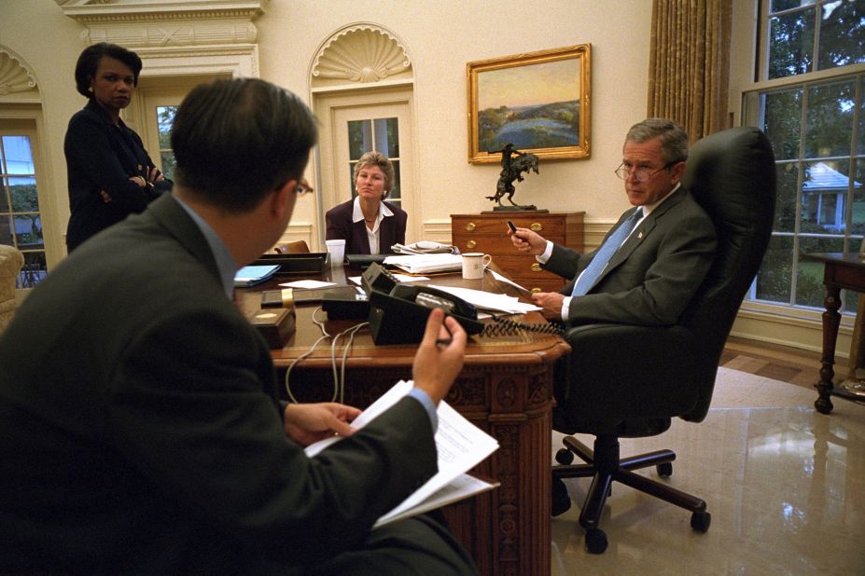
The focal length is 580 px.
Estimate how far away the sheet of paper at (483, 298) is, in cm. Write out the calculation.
Opposite edges: (427, 286), (539, 309)
Physical span ≈ 34.9 cm
Span in pixels = √((539 − 427)² + (309 − 286)²) = 114 px
Distance = focal length × physical span ÷ span in pixels = 580 × 34.9 ÷ 114 = 177.6 cm
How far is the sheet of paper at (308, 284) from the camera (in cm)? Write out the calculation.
Opposite edges: (278, 284), (337, 284)
Physical span ≈ 23.2 cm
Span in pixels = 337 − 278 = 59 px
Distance = focal length × physical span ÷ span in pixels = 580 × 23.2 ÷ 59 = 228.1 cm
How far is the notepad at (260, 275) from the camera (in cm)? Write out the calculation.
Opposite edges: (236, 273), (276, 273)
Physical span ≈ 16.8 cm
Span in pixels = 276 − 236 = 40 px
Distance = focal length × physical span ÷ span in pixels = 580 × 16.8 ÷ 40 = 243.6 cm
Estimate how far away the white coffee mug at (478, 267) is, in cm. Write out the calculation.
Opposite edges: (461, 259), (491, 259)
Physical span ≈ 11.9 cm
Span in pixels = 491 − 461 = 30 px
Distance = focal length × physical span ÷ span in pixels = 580 × 11.9 ÷ 30 = 230.1 cm
